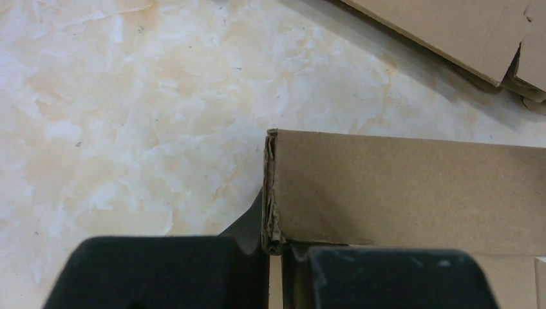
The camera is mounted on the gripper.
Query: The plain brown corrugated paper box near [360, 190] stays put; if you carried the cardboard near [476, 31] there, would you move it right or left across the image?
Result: left
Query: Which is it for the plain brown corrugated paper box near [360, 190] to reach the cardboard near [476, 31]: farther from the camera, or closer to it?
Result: farther
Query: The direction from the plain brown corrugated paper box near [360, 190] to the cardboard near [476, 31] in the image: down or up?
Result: up
